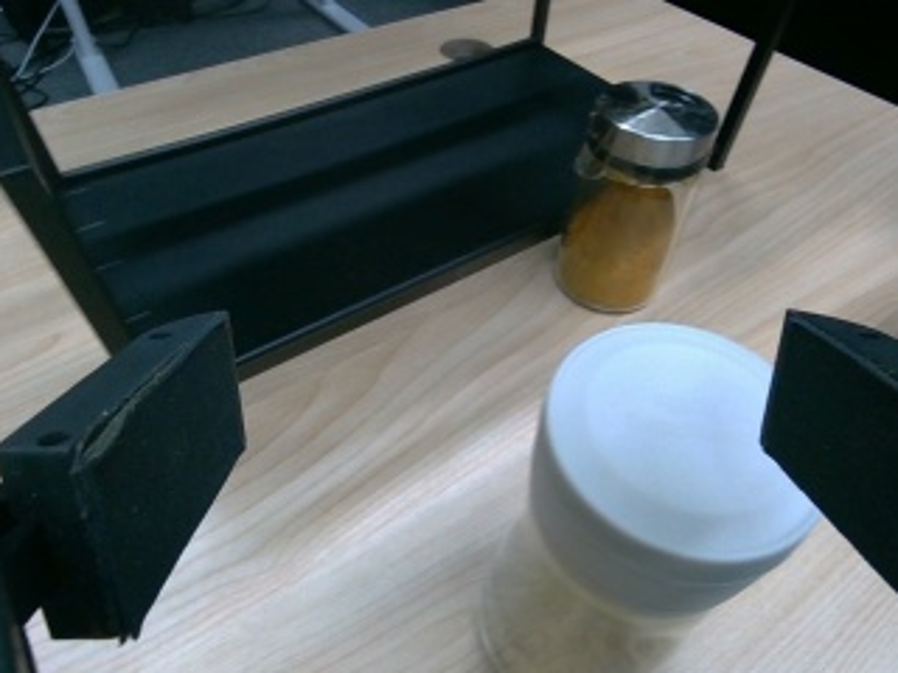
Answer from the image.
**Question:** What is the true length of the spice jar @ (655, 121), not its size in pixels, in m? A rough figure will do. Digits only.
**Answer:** 0.11

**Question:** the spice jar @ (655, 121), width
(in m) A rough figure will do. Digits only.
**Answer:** 0.05

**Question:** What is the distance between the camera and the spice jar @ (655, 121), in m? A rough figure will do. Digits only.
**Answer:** 0.26

